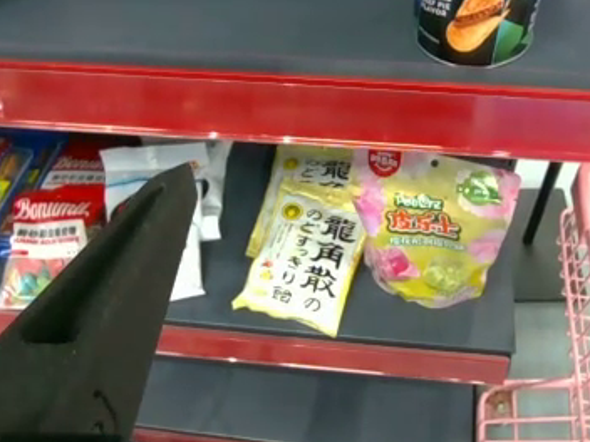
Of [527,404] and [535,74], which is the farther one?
[527,404]

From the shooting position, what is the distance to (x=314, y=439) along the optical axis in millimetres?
982

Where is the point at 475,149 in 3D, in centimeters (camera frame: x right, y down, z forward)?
(9.7, -3.8, 28.8)

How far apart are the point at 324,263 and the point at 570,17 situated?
0.44 m

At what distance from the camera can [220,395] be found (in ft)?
3.44

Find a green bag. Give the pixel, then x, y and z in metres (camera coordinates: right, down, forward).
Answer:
(434,228), at (0.144, 0.008, 0.555)

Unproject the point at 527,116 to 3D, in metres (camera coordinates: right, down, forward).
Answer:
(0.120, -0.054, 0.272)

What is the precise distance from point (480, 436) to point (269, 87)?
2.744ft

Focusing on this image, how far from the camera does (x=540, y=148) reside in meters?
0.28

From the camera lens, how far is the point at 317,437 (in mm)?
983

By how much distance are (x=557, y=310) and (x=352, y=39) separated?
1.04 metres

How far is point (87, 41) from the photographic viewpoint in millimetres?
321

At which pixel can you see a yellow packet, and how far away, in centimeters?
(312, 246), 68.2 centimeters

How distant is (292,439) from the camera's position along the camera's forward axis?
0.99m

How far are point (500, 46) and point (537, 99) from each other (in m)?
0.03

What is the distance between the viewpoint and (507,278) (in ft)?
2.14

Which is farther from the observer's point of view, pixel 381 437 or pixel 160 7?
pixel 381 437

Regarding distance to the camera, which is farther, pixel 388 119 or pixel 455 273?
pixel 455 273

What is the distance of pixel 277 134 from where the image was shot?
0.31 m
